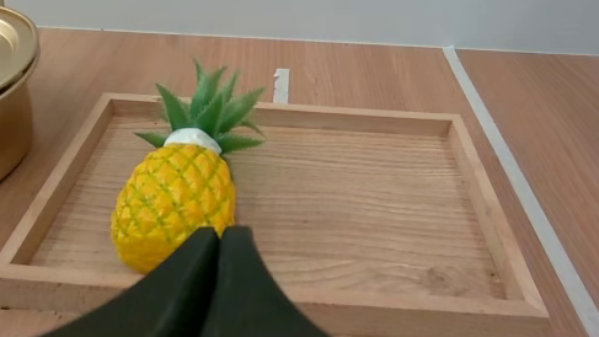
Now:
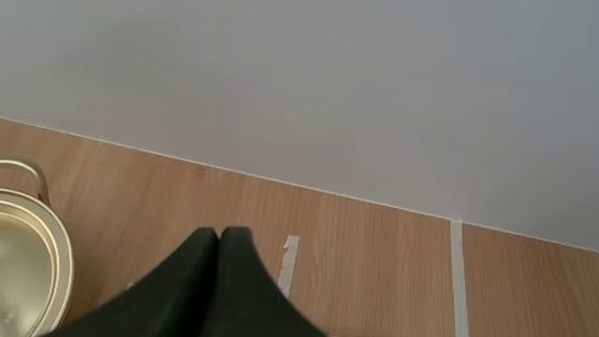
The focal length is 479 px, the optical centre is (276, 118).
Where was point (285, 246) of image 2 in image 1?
[276, 75]
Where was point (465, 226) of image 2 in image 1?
[458, 50]
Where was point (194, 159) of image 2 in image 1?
[166, 28]
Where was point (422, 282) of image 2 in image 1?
[428, 86]
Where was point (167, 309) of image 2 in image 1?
on the gripper
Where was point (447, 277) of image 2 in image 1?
[452, 81]
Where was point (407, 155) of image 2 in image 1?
out of view
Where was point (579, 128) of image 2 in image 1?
out of view
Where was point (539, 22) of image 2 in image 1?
out of view
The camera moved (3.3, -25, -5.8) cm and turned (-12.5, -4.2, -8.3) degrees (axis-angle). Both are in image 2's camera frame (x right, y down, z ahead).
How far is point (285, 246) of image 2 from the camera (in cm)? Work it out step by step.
In image 1: (276, 75)
Lens distortion: small
Corrected for the turn = (276, 75) rotated by (12.5, 4.2, 8.3) degrees = (326, -31)
Disparity in y = -31 - 246 = -277 px
Pixels from centre = -31 - 118 = -149 px
Depth = (focal length · move down - pixels from centre · move ahead) / disparity = (479 · (-25) - (-149) · (-5.8)) / (-277) = (-11975 - 864.2) / (-277) = -12839.2 / (-277) = 46.4 cm
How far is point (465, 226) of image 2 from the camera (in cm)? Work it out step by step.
In image 1: (458, 50)
Lens distortion: small
Corrected for the turn = (458, 50) rotated by (12.5, 4.2, 8.3) degrees = (527, -33)
Disparity in y = -33 - 226 = -259 px
Pixels from centre = -33 - 118 = -151 px
Depth = (focal length · move down - pixels from centre · move ahead) / disparity = (479 · (-25) - (-151) · (-5.8)) / (-259) = (-11975 - 875.8) / (-259) = -12850.8 / (-259) = 49.6 cm
